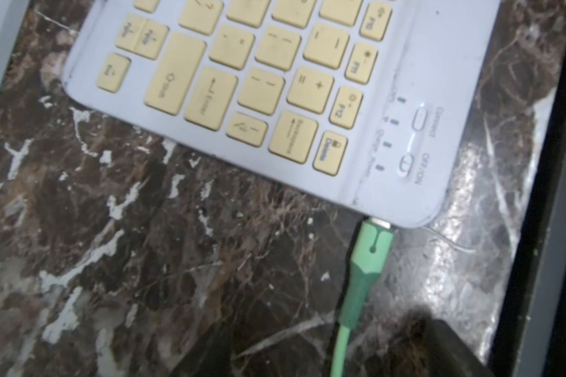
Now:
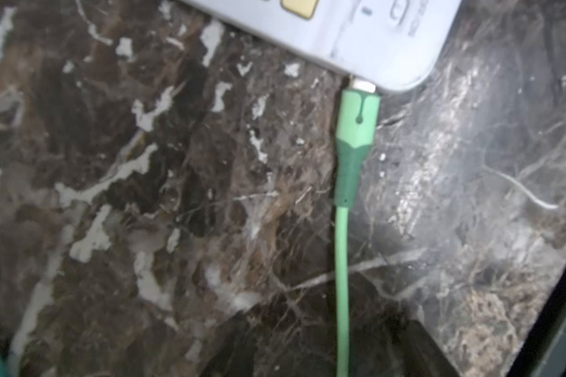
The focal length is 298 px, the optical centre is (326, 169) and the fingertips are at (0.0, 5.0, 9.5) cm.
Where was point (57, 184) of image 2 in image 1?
[41, 271]
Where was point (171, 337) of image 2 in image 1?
out of view
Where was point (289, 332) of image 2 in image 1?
out of view
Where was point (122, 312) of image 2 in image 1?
out of view
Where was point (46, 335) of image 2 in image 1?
out of view
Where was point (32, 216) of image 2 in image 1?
[17, 303]
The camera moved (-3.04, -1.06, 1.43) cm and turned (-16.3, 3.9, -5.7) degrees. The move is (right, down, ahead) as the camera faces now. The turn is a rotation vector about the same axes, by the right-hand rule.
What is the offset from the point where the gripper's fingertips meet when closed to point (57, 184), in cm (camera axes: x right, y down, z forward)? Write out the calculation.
Same point in image 1: (41, 271)
Lens distortion: small
Without the rotation = (41, 271) rotated by (16.3, -3.9, 5.7) degrees = (8, 156)
Shift in x = 8 − 57 = -49 px
Pixels from centre = 8 − 326 = -318 px
Depth = (focal length × move right − pixels from centre × move ahead) / shift = (298 × (-3.04) − (-318) × 1.43) / (-49) = (-905.92 − (-454.74)) / (-49) = -451.18 / (-49) = 9.2 cm
Right of the camera = (x − centre x) × depth / focal length = (57 − 326) × 9.2 / 298 = -8.3 cm
Down from the camera = (y − centre y) × depth / focal length = (184 − 169) × 9.2 / 298 = 0.5 cm
Offset = (right, down, depth) − fingertips = (-8.3, 0.5, 9.2) − (0.0, 5.0, 9.5) = (-8.3, -4.5, -0.3) cm
Would closing now pinch that exact spot? no
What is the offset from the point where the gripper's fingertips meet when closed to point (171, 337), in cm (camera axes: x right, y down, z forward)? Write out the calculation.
Same point in image 1: out of view, so can't triangulate
Estimated depth ≈ 9.7 cm
Right of the camera ≈ -5.0 cm
Down from the camera ≈ 5.1 cm
Offset = (right, down, depth) − fingertips = (-5.0, 5.1, 9.7) − (0.0, 5.0, 9.5) = (-5.0, 0.1, 0.2) cm
Would closing now pinch that exact spot? no
